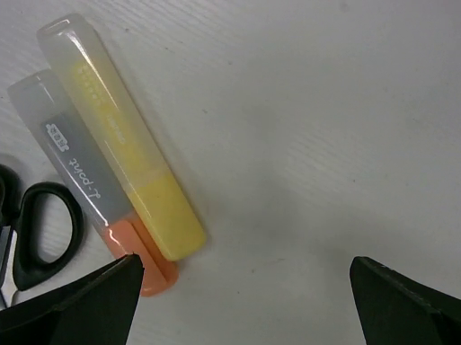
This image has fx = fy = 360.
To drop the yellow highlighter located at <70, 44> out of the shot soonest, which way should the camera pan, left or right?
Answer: Right
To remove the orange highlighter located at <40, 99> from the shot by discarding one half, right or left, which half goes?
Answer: Left
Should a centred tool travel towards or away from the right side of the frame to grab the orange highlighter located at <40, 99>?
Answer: Away from
